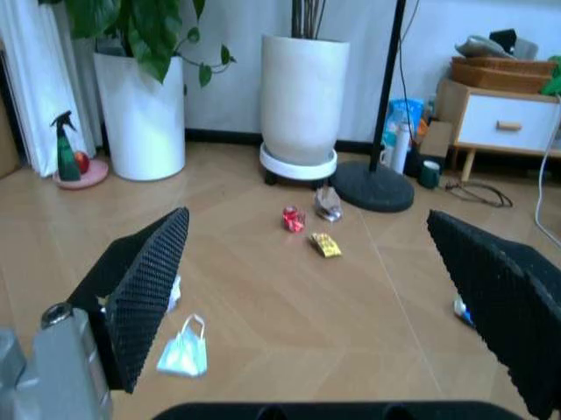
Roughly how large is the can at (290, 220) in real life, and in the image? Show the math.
Real size ≈ 8.9 cm
Edges: (282, 220), (304, 220)
Size in the image = 304 - 282 = 22 px
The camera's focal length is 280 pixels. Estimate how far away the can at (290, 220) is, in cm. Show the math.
Depth = focal length · real size / size in the image = 280 · 8.9 / 22 = 113.3 cm
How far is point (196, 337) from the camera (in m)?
0.642
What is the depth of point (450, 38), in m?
1.619
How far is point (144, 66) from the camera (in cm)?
108.4
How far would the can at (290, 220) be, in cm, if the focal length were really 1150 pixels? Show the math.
Depth = focal length · real size / size in the image = 1150 · 8.9 / 22 = 465.2 cm
